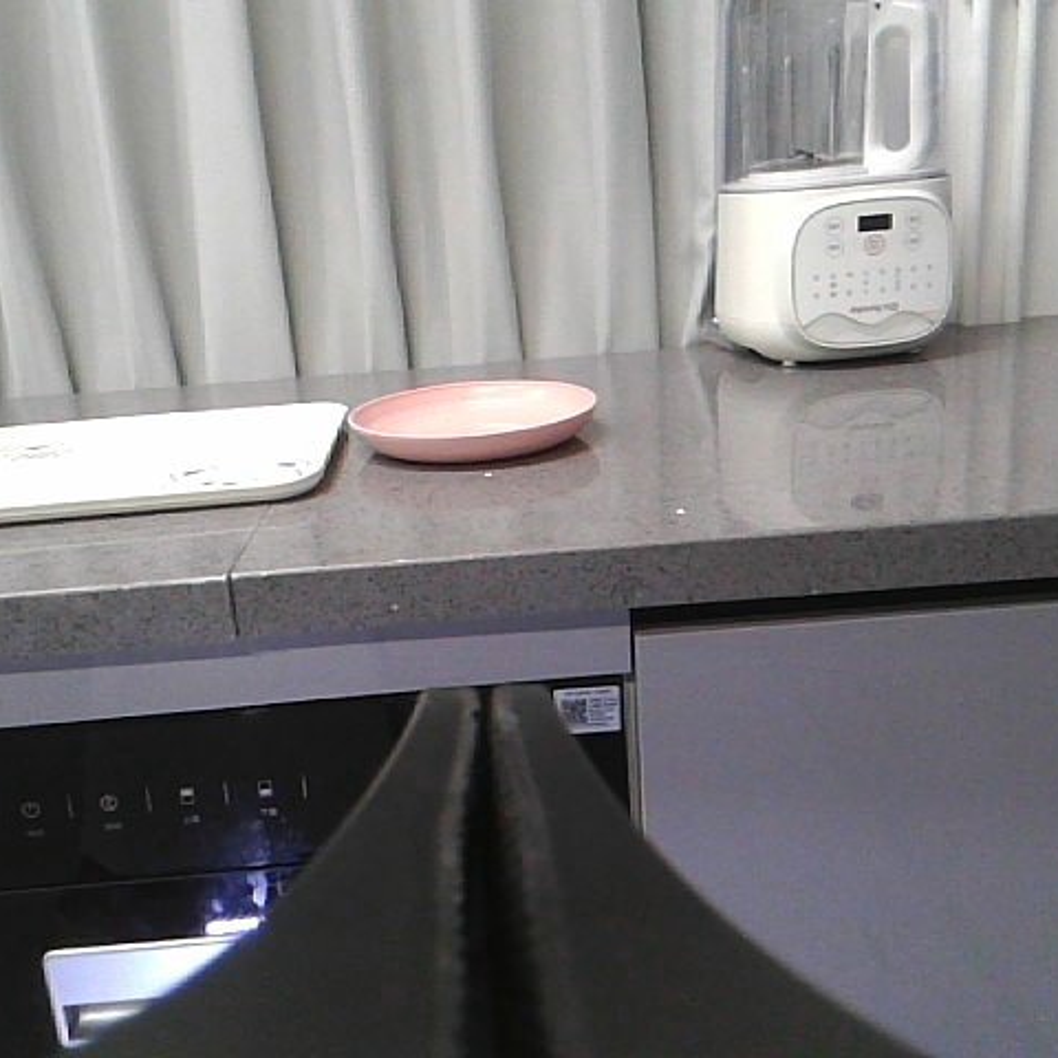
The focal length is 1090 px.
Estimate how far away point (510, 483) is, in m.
0.758
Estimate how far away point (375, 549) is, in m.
0.646
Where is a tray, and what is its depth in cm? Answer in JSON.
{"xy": [38, 472], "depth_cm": 86.8}
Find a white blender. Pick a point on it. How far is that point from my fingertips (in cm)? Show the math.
Where the fingertips would meet: pixel (486, 769), depth ~ 12.0 cm
White blender: pixel (836, 192), depth ~ 99.7 cm
Forward = object depth - fingertip depth = 99.7 - 12.0 = 87.7 cm
Right of the fingertips ~ 31.8 cm
Down from the fingertips ~ -30.6 cm
Total distance = sqrt(forward**2 + right**2 + down**2) = sqrt(87.7**2 + 31.8**2 + (-30.6)**2) = 98.2 cm
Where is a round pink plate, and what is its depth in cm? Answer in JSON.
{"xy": [450, 413], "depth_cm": 94.6}
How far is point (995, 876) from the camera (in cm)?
70.3
